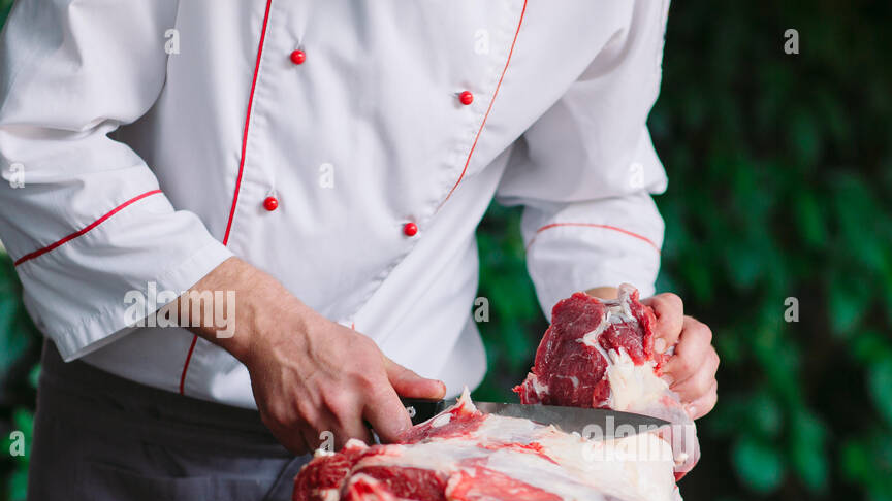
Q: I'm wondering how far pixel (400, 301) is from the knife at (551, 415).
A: 32.9 centimeters.
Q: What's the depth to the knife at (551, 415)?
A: 156.8 centimeters.
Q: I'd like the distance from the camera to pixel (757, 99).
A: 327.5 centimeters.
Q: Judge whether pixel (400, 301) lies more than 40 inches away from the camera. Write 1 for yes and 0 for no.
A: 1
